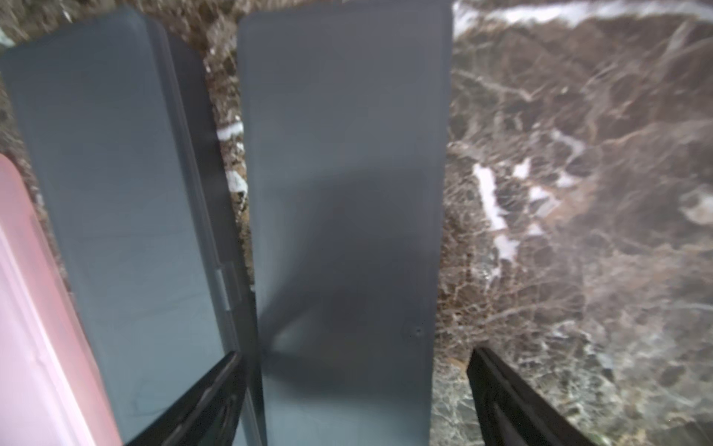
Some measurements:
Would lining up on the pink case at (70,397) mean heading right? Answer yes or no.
no

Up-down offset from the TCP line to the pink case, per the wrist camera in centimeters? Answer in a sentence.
Viewed through the wrist-mounted camera, the pink case is displaced vertically from the gripper's boresight by 5.2 cm down.

